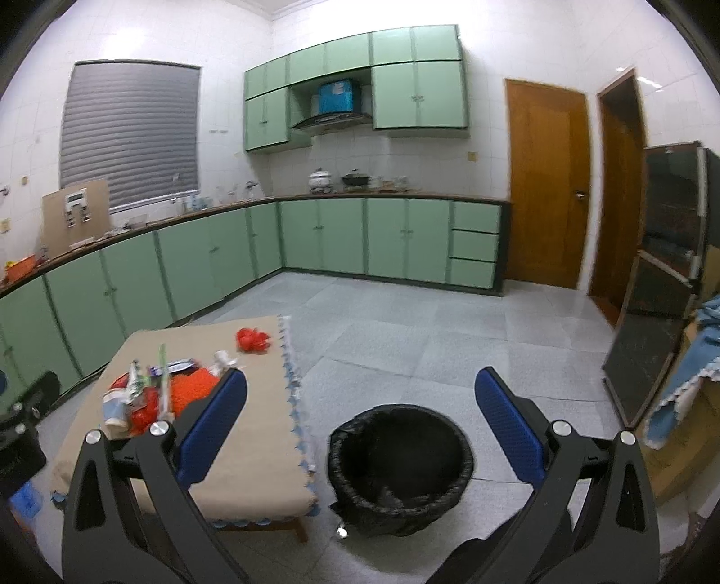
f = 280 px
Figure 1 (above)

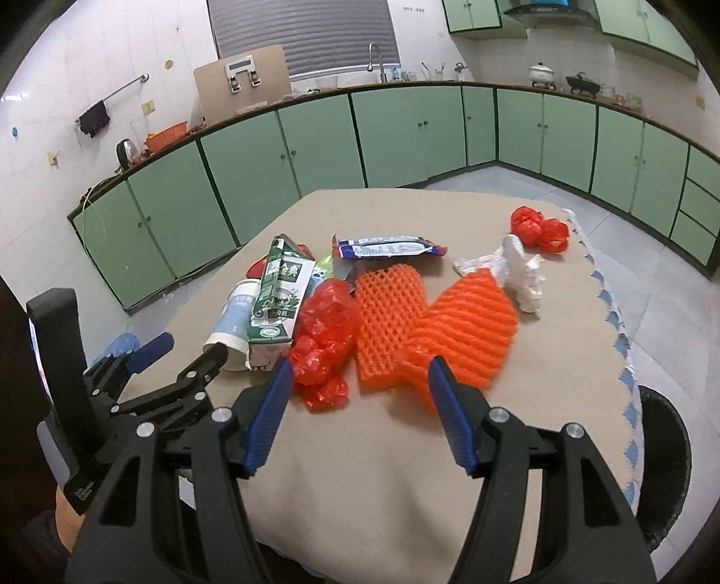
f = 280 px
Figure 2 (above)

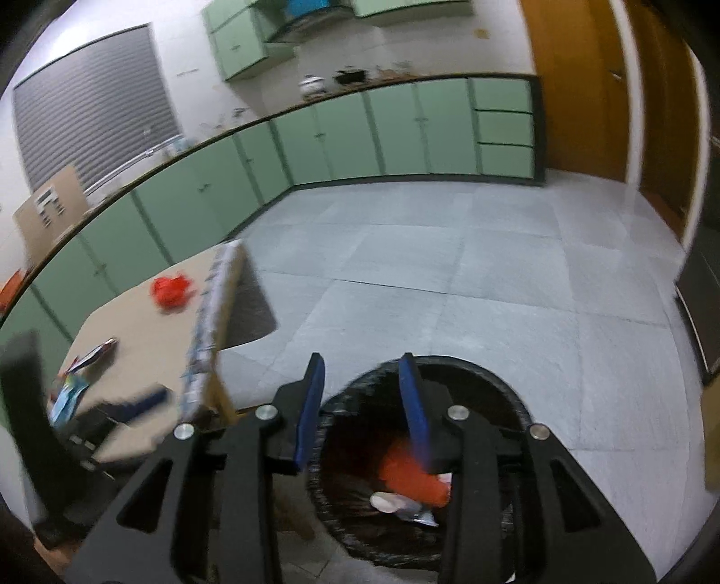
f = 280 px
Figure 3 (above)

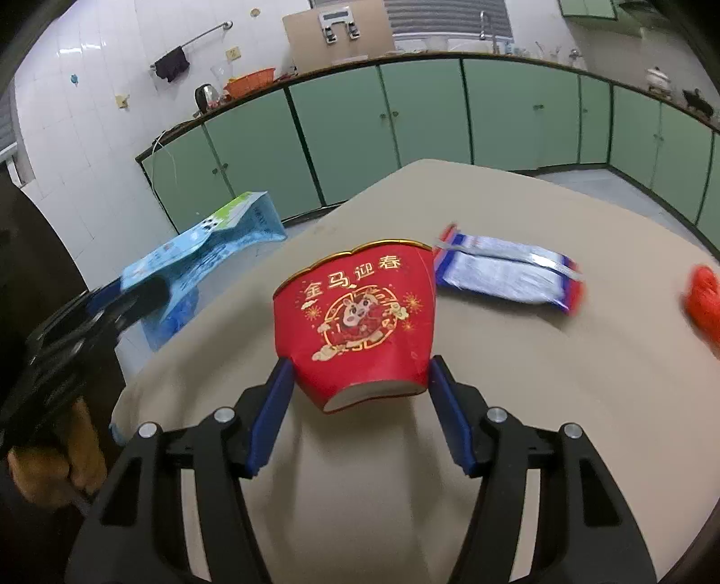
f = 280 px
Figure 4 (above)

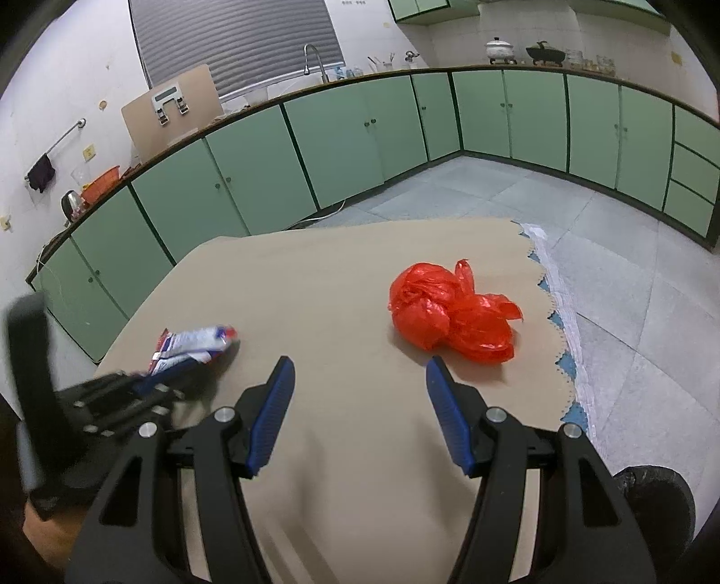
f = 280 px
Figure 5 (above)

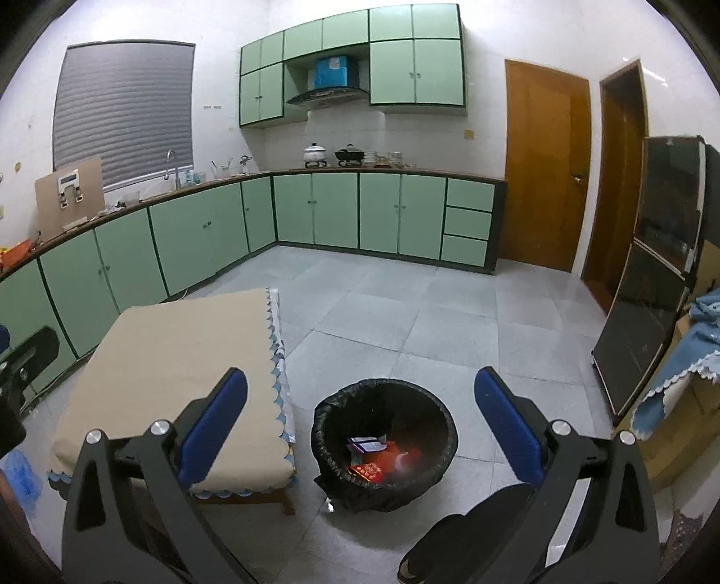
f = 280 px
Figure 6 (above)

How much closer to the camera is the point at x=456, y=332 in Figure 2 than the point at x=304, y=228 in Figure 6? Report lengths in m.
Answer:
2.37
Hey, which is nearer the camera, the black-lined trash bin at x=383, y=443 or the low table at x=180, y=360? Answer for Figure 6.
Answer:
low table
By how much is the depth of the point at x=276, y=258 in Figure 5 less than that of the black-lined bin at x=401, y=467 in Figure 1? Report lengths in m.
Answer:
0.39
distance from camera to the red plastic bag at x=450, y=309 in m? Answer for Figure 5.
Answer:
0.16
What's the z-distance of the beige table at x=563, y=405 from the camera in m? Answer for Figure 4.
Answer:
0.13
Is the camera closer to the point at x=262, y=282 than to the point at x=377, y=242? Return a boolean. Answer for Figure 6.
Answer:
true
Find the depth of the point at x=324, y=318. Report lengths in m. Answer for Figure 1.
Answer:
1.84
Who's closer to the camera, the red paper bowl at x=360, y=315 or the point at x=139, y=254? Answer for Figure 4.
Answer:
red paper bowl at x=360, y=315
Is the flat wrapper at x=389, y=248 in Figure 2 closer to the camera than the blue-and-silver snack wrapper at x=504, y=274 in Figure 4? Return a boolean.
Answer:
false
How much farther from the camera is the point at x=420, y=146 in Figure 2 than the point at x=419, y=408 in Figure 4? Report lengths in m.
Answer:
1.50
